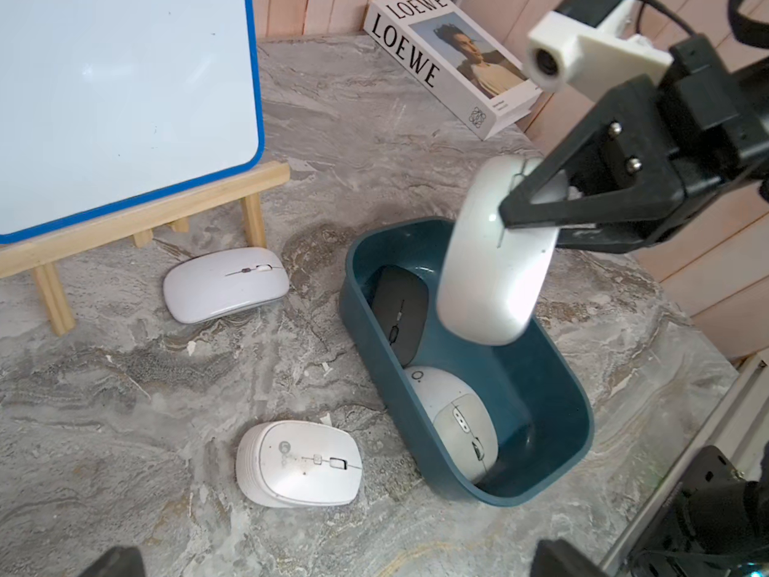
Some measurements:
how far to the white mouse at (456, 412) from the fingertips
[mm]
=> 271 mm.
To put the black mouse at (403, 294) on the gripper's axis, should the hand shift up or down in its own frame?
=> Down.
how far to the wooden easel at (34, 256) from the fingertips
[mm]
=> 266 mm.
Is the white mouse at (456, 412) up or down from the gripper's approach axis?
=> Down.
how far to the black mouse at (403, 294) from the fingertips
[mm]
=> 329 mm.
